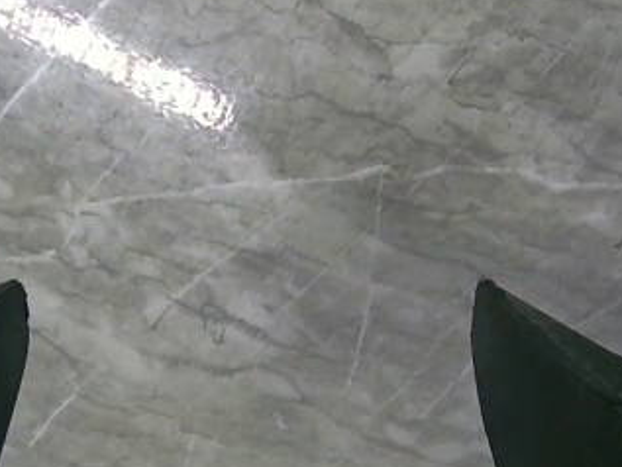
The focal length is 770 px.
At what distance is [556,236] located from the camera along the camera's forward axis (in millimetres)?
202

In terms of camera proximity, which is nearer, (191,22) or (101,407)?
(191,22)

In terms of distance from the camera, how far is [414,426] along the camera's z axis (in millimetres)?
230

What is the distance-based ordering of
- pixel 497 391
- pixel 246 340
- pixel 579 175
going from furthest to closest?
pixel 246 340 > pixel 579 175 > pixel 497 391

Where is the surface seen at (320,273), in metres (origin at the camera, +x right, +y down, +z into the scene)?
(0.002, 0.011, 0.219)

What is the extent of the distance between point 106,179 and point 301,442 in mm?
100

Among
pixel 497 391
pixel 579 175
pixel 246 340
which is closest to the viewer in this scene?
pixel 497 391

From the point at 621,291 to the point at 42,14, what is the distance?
17.3 centimetres

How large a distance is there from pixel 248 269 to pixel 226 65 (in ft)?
0.193

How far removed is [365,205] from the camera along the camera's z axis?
0.687 feet

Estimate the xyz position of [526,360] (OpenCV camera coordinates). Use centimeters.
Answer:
(3.3, 1.9, 11.9)

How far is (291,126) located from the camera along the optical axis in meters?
0.206

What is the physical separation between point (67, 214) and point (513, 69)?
13.4 centimetres

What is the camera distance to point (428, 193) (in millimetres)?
205

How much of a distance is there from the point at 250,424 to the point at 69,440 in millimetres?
66

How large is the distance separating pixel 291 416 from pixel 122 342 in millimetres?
58

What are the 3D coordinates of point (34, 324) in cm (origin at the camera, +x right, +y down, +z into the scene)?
(-9.0, 3.0, 24.6)

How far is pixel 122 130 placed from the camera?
0.711 feet

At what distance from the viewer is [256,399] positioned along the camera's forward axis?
0.780 feet

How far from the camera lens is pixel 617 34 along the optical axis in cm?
18.3

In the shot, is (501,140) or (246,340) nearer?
(501,140)

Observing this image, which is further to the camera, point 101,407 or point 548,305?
point 101,407

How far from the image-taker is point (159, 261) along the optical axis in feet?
0.750
